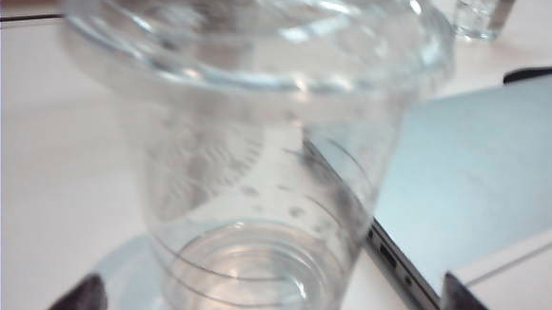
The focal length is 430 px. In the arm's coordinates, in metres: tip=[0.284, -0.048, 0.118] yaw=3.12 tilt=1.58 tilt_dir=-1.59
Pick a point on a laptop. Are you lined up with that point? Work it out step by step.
Laptop: at (495, 164)
Where the gripper would land if lowered straight down: below the image
Offset right in the image ≈ 0.129 m
Offset up in the image ≈ 0.165 m
Image right, in the arm's axes = (cos(yaw), sin(yaw)) = (cos(3.12), sin(3.12)) = (-1.000, 0.022)
Image up, in the arm's axes = (-sin(yaw), cos(yaw)) = (-0.022, -1.000)
Move = offset right × image right + offset up × image up = 0.129 × (-1.000, 0.022) + 0.165 × (-0.022, -1.000) = (-0.133, -0.162) m
Goal = tip + move = (0.284, -0.048) + (-0.133, -0.162) = (0.151, -0.210) m
Distance to move = √((-0.133)² + (-0.162)²) = 0.210 m
Lined up (within 0.02 m)? 0.210 ≥ 0.02, so no
